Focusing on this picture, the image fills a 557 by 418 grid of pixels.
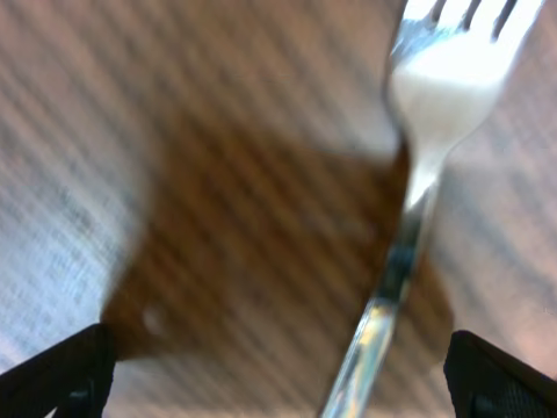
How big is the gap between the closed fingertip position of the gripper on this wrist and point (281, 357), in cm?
0.7

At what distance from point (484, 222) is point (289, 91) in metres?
0.06

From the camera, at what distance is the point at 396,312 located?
0.315ft

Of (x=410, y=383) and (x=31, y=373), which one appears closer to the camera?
(x=31, y=373)

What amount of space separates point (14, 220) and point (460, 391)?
111mm

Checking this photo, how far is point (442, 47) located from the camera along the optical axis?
76 mm

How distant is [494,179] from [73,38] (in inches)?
3.73

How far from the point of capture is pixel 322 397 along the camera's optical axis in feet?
0.34

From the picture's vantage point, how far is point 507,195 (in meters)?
0.09

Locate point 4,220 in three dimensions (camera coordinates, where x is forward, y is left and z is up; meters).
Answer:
(0.086, 0.063, -0.003)

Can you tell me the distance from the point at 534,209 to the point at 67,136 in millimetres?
107

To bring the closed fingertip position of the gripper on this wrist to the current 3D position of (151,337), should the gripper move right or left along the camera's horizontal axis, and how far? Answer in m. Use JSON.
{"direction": "left", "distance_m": 0.033}

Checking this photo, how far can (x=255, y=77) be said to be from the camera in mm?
78

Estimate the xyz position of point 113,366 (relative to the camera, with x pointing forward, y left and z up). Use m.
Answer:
(0.097, 0.043, -0.040)

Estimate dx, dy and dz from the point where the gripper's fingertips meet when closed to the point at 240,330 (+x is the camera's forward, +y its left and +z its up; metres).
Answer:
(0.002, 0.010, 0.003)

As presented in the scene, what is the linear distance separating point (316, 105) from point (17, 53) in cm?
6.1

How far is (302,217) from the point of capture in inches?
3.44

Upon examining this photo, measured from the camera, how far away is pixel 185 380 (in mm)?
101

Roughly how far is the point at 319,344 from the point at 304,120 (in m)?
0.06

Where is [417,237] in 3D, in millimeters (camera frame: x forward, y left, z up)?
(89, -33, -7)

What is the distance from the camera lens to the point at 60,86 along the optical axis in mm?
78

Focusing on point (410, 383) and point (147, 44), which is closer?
point (147, 44)

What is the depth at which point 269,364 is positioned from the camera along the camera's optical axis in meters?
0.10

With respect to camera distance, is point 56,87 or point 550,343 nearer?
point 56,87
